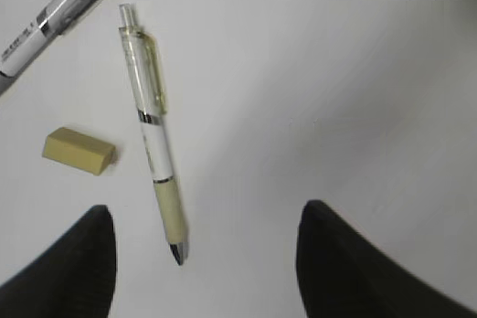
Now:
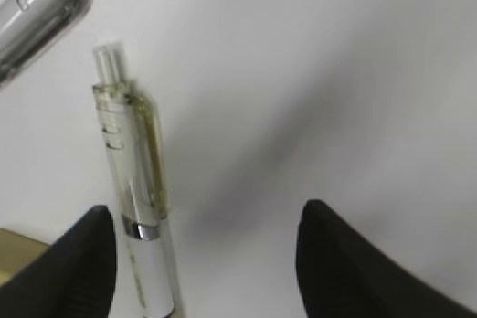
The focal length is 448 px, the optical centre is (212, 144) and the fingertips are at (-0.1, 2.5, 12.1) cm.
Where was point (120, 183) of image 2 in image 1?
[136, 86]
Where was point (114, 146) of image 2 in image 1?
[132, 63]
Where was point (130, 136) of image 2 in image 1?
[141, 57]
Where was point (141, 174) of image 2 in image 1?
[149, 83]
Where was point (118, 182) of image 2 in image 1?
[135, 88]
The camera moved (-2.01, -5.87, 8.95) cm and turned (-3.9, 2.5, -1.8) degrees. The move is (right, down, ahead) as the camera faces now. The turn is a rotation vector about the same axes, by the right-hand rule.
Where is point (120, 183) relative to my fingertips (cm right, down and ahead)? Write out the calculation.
In image 1: (136, 86)
Lens distortion: small
With the camera's turn undone = (136, 86) rotated by (3.9, -2.5, 1.8) degrees = (117, 51)
Disparity in y = 51 - 183 = -132 px
Pixels from centre = 51 - 144 = -93 px
Depth = (focal length * move down - pixels from centre * move ahead) / disparity = (448 * (-5.87) - (-93) * 8.95) / (-132) = (-2629.76 - (-832.35)) / (-132) = -1797.41 / (-132) = 13.6 cm
Right of the camera = (x - centre x) * depth / focal length = (120 - 212) * 13.6 / 448 = -2.8 cm
Down from the camera = (y - centre y) * depth / focal length = (183 - 144) * 13.6 / 448 = 1.2 cm
From the fingertips = (right, down, depth) - fingertips = (-2.8, 1.2, 13.6) - (-0.1, 2.5, 12.1) = (-2.7, -1.3, 1.5) cm
Would closing now pinch that exact spot? no
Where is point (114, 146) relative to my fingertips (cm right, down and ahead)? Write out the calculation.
In image 1: (132, 63)
Lens distortion: small
With the camera's turn undone = (132, 63) rotated by (3.9, -2.5, 1.8) degrees = (113, 27)
Disparity in y = 27 - 146 = -119 px
Pixels from centre = 27 - 144 = -117 px
Depth = (focal length * move down - pixels from centre * move ahead) / disparity = (448 * (-5.87) - (-117) * 8.95) / (-119) = (-2629.76 - (-1047.15)) / (-119) = -1582.61 / (-119) = 13.3 cm
Right of the camera = (x - centre x) * depth / focal length = (114 - 212) * 13.3 / 448 = -2.9 cm
Down from the camera = (y - centre y) * depth / focal length = (146 - 144) * 13.3 / 448 = 0.1 cm
From the fingertips = (right, down, depth) - fingertips = (-2.9, 0.1, 13.3) - (-0.1, 2.5, 12.1) = (-2.8, -2.4, 1.2) cm
Would closing now pinch that exact spot? no
